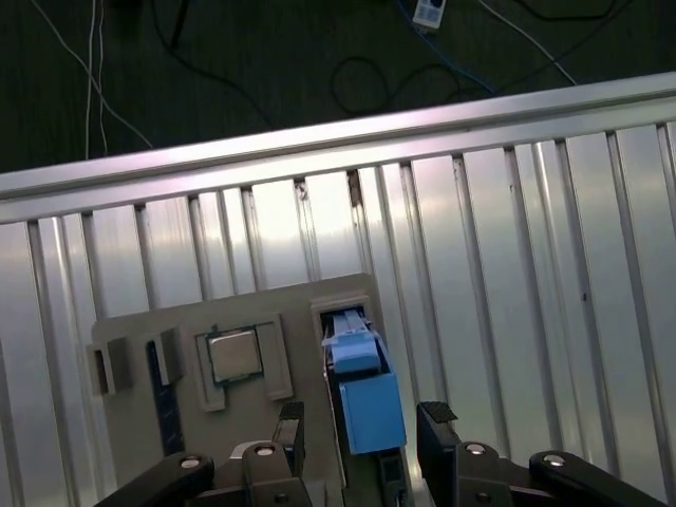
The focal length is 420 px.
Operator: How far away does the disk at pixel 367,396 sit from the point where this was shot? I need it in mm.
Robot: 150
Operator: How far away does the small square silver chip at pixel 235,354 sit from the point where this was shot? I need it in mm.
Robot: 290
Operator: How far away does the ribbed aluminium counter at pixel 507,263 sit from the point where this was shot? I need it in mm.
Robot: 314
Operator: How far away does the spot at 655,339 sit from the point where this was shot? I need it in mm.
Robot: 314
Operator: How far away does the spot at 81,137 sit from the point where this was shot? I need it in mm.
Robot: 1152
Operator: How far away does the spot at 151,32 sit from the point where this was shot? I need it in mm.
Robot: 1152
